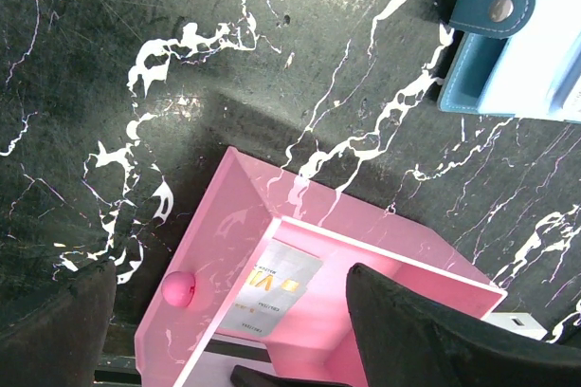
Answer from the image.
distance from camera to the card holder at (548,64)?
Answer:
It's roughly 8.6 in from the lens.
What's the lateral misalignment of the card holder at (548,64) relative to the jaws?
Answer:
Best guess: 6.7 in to the right.
how far till the fingertips are even with the pink tray at (263,207)
Answer:
1.4 in or so.
